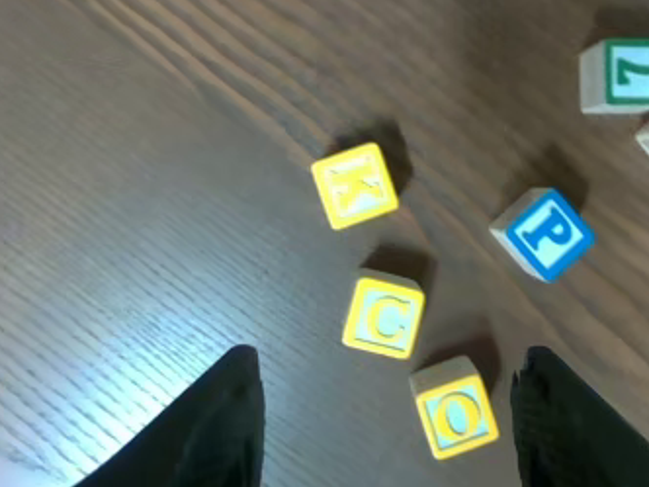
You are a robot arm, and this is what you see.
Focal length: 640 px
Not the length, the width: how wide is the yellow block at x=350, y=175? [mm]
Looks like 30 mm.
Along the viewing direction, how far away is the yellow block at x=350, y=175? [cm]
I'd say 27.1 cm.
